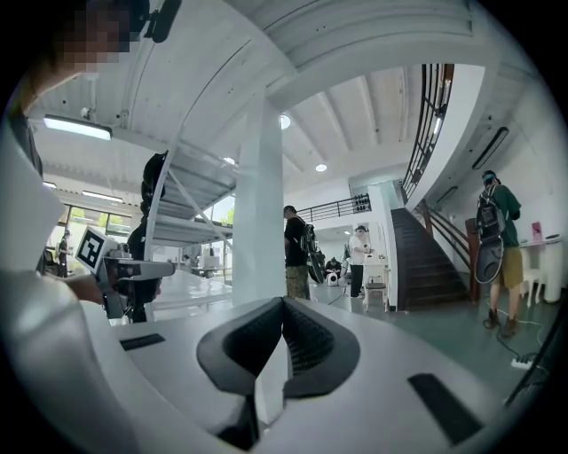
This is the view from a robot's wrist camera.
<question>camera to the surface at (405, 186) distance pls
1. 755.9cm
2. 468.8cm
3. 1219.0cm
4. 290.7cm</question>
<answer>2. 468.8cm</answer>
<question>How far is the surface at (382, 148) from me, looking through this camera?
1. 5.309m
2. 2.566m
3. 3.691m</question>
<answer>1. 5.309m</answer>
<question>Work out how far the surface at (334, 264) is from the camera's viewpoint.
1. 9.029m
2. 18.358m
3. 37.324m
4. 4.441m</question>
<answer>4. 4.441m</answer>
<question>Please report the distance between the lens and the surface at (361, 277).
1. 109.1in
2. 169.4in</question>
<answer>1. 109.1in</answer>
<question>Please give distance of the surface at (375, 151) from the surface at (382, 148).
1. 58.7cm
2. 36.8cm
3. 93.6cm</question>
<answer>2. 36.8cm</answer>
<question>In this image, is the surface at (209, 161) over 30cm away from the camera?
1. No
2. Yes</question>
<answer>2. Yes</answer>
